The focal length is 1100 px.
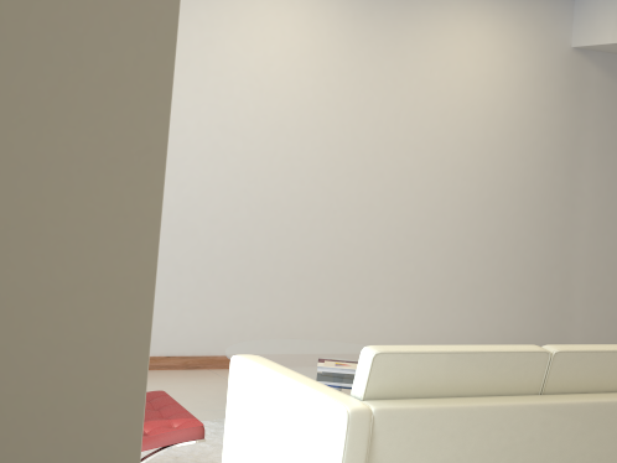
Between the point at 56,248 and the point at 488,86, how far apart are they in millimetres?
7789

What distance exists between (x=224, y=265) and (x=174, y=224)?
0.51 m

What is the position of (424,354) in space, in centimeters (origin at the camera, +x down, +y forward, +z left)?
(42, 387, -40)

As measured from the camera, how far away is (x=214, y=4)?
7.90 m

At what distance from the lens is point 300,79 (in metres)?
8.28

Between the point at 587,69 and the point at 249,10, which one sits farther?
the point at 587,69

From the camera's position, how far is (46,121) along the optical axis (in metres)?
1.61

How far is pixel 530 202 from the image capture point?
9.39 m

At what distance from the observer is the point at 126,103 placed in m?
1.66

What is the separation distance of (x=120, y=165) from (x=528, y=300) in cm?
812

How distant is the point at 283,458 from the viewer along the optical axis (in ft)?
13.4

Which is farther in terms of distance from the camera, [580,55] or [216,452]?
[580,55]

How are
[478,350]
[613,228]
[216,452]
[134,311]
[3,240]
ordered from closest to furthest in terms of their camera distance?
[3,240] → [134,311] → [478,350] → [216,452] → [613,228]

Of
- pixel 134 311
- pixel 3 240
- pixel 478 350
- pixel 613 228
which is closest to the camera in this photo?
pixel 3 240

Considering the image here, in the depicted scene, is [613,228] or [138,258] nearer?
[138,258]

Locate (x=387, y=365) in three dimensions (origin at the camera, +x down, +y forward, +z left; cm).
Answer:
(46, 382, -27)

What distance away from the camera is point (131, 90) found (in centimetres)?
167

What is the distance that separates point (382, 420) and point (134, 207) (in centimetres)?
223

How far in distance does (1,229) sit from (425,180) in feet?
24.4

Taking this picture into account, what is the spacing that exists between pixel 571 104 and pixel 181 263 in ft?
12.5

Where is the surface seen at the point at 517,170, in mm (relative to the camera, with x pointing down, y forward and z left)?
(-522, 9302, -1774)

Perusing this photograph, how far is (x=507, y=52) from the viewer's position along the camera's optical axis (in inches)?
360

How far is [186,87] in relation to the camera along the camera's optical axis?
7863 millimetres
